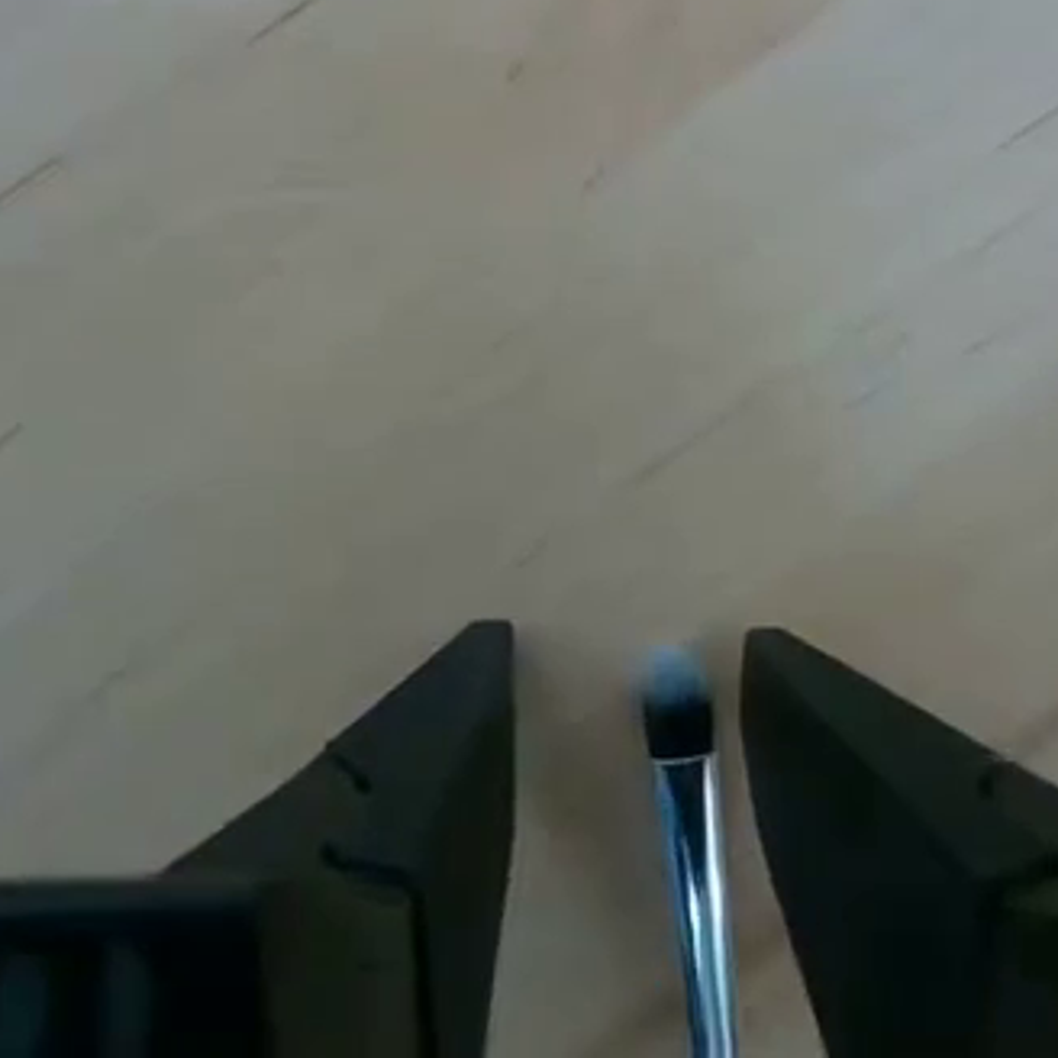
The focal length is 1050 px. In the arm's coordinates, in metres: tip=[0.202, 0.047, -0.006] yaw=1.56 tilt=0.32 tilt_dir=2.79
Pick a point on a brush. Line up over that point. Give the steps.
Brush: pixel (672, 685)
Spot straight below the gripper: (637, 668)
Error right in the image ≈ 0.004 m
Error up in the image ≈ -0.002 m
Image right, in the arm's axes = (cos(yaw), sin(yaw)) = (cos(1.56), sin(1.56)) = (0.011, 1.000)
Image up, in the arm's axes = (-sin(yaw), cos(yaw)) = (-1.000, 0.011)
Move = error right * image right + error up * image up = 0.004 * (0.011, 1.000) + (-0.002) * (-1.000, 0.011) = (0.002, 0.004) m
New position = tip + move = (0.202, 0.047) + (0.002, 0.004) = (0.204, 0.051) m
Distance to move = sqrt(0.002^2 + 0.004^2) = 0.004 m
Lined up before moving (within 0.02 m)? 0.004 < 0.02, so yes
